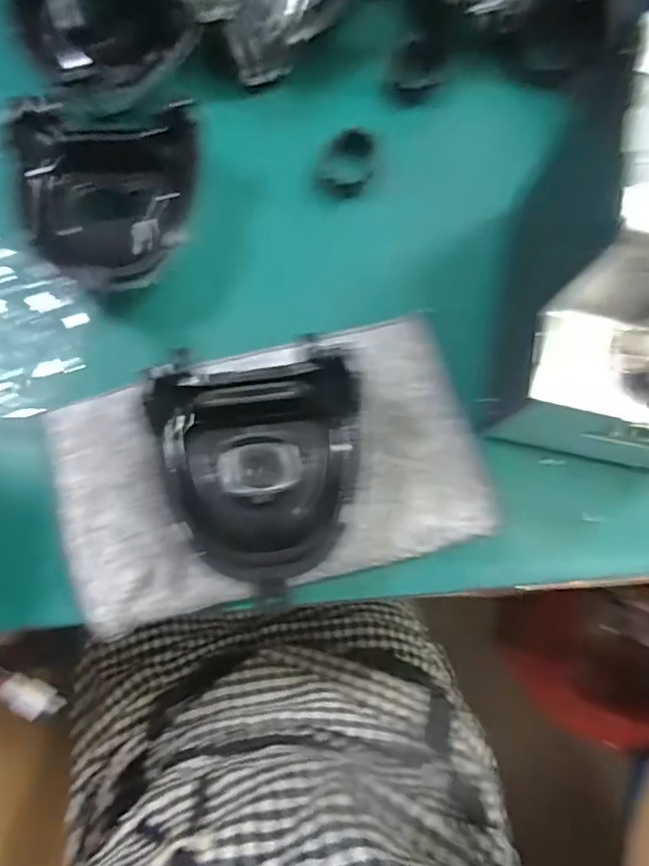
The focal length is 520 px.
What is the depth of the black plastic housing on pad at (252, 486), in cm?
31.1
